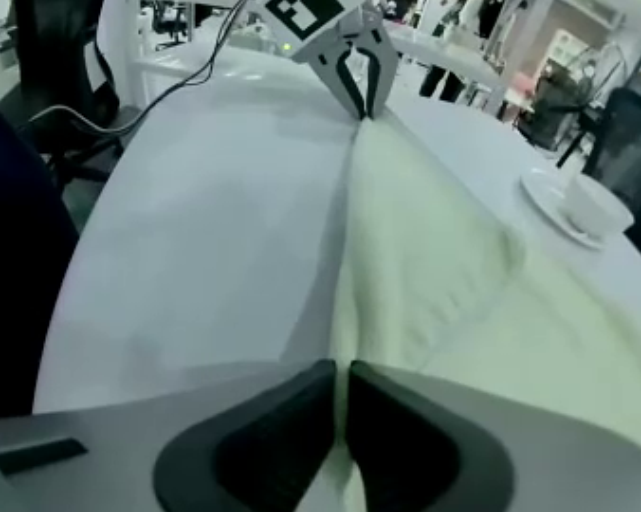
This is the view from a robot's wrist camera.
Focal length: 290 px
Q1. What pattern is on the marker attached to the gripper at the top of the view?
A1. black and white squares

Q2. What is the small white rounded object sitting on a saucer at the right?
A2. a cup

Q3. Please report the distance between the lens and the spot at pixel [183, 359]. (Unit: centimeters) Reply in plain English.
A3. The estimated depth of the spot at pixel [183, 359] from the camera is 14.3 cm.

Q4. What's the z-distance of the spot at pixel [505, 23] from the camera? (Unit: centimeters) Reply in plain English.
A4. Looking through the camera, the spot at pixel [505, 23] is about 96.0 cm away.

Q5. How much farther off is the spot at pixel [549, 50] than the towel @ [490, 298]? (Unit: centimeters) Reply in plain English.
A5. Taking the towel @ [490, 298] as the reference, the spot at pixel [549, 50] is farther away by 313.8 cm.

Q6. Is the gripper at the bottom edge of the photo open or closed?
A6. closed, pinching the fabric

